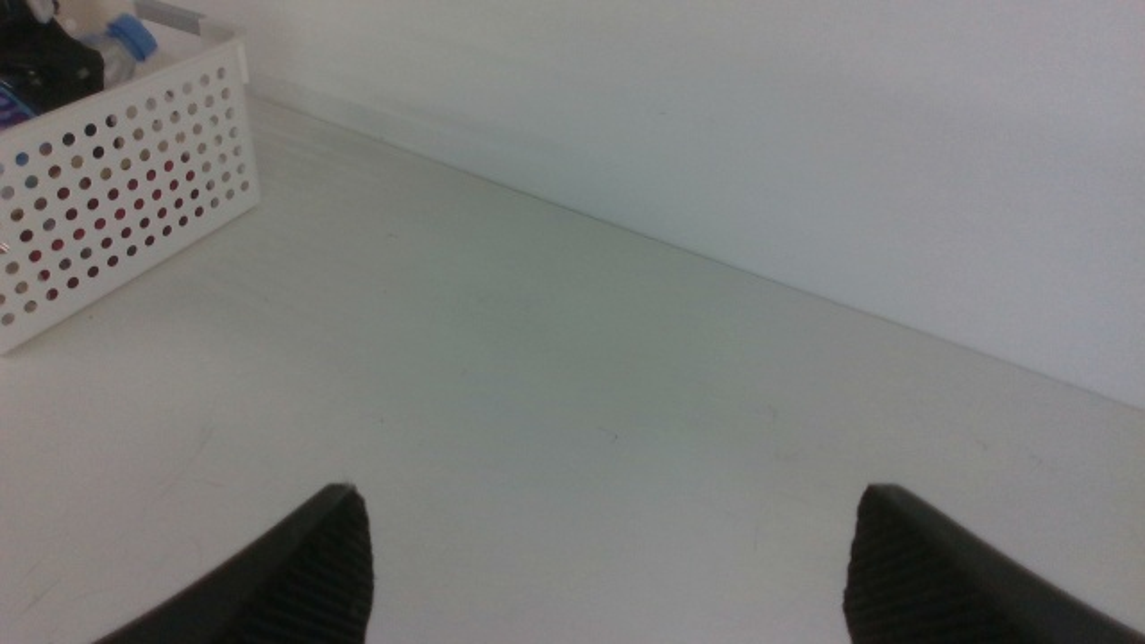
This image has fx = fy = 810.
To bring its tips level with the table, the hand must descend 0.286 m.
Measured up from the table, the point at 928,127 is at 0.150 m.
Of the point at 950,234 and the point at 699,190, the point at 699,190 is lower.
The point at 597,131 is 0.080 m above the table.
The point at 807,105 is 0.144 m above the table.
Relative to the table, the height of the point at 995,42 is 0.208 m.
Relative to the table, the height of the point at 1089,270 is 0.085 m.
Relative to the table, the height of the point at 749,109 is 0.131 m.
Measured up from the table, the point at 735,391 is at 0.000 m.
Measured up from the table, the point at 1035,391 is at 0.000 m.
